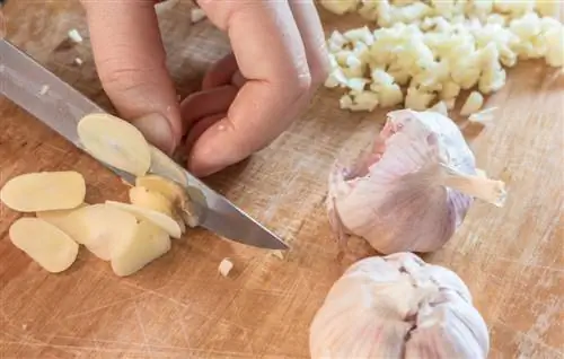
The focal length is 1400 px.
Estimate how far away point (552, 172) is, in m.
0.487
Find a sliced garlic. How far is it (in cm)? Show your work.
Pixel: (151, 217)
Edge pixels: (106, 201), (181, 230)
Size in the image = sqrt((181 - 106)**2 + (230 - 201)**2) = 80 px
Physical size ~ 2.6 cm
Distance = focal length * physical size / size in the image = 1400 * 2.6 / 80 = 45.5 cm
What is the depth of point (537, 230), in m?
0.470
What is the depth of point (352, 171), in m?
0.461
